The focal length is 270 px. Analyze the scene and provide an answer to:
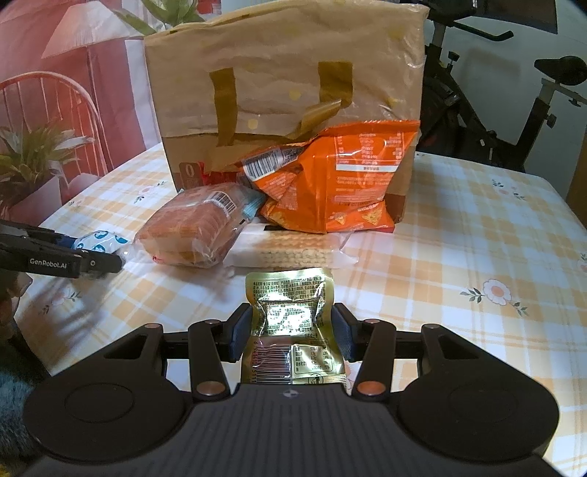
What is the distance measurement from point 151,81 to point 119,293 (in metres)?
0.23

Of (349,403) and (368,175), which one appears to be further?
(368,175)

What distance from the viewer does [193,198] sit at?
0.24 metres

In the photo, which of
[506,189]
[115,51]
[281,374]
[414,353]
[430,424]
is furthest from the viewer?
[115,51]

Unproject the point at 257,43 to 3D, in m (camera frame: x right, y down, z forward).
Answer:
(-0.029, -0.171, 0.189)

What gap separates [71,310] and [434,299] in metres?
0.33

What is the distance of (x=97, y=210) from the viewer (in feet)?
1.15

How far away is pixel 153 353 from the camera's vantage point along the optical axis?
6.8 cm

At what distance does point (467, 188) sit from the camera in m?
0.32

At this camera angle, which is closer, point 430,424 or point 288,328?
point 430,424

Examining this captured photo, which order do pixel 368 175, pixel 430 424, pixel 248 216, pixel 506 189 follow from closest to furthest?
pixel 430 424
pixel 368 175
pixel 248 216
pixel 506 189

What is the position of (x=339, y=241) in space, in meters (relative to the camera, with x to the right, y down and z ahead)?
(0.039, -0.001, 0.218)

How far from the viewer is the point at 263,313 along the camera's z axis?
133mm

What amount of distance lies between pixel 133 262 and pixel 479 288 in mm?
325

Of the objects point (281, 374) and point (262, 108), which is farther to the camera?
point (262, 108)

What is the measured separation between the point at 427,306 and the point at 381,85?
0.17 metres

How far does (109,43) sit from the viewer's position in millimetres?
383

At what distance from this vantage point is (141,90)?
524mm

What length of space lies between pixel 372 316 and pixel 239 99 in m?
0.22

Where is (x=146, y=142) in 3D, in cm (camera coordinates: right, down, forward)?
(-37.2, -25.7, 60.0)

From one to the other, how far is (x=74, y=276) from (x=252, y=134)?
20.5 centimetres

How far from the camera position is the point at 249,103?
0.752ft

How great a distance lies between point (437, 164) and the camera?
383 millimetres
